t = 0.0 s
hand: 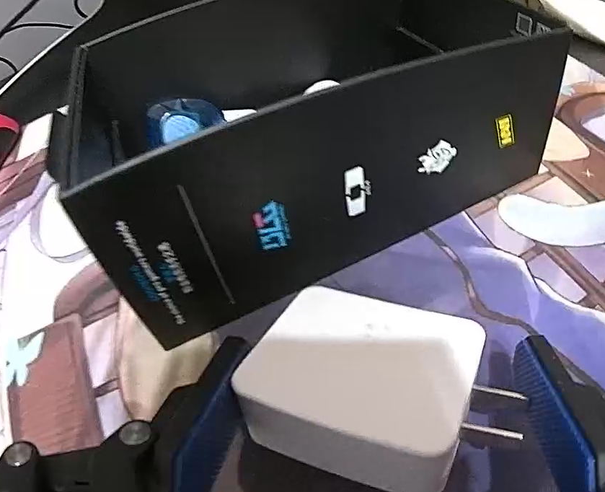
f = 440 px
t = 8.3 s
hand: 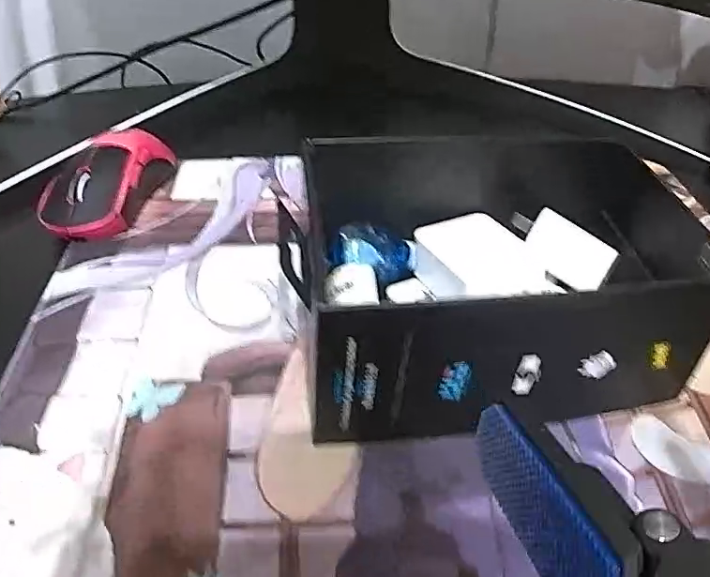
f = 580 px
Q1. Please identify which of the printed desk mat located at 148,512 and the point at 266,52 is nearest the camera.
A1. The printed desk mat located at 148,512

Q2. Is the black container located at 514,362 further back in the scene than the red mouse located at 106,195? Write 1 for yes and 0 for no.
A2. 0

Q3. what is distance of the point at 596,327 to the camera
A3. 19.4 cm

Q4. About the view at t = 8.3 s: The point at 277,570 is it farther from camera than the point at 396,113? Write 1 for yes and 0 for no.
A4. 0

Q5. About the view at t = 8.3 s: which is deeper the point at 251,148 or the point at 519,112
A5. The point at 519,112

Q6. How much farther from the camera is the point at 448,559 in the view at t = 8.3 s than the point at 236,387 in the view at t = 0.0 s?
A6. 8.3 cm

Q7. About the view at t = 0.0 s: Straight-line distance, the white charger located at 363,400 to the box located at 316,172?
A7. 6.3 cm

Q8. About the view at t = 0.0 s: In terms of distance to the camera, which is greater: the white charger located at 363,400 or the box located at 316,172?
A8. The box

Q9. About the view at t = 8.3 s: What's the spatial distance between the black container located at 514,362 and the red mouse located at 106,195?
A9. 23.8 cm

